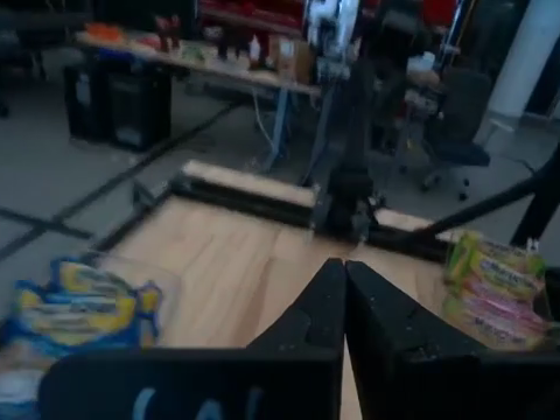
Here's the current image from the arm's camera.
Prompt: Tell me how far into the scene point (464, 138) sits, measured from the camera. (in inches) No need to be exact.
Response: 129 in

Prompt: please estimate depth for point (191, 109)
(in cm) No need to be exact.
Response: 413 cm

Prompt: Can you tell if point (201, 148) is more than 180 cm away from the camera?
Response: yep

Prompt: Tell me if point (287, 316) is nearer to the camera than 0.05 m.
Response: nope

